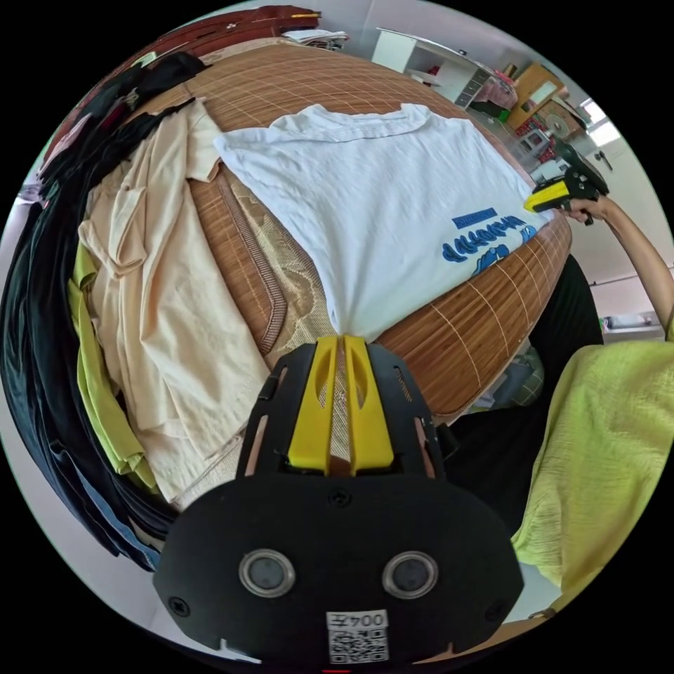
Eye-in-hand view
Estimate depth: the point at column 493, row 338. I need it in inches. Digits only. 7.7
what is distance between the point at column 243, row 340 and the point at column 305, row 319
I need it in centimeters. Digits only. 6.5
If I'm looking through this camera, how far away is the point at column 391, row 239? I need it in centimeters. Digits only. 21.1
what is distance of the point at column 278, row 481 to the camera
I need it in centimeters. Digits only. 4.9
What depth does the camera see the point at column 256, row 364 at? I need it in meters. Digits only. 0.174
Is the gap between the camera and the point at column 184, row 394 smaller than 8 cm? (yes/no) No
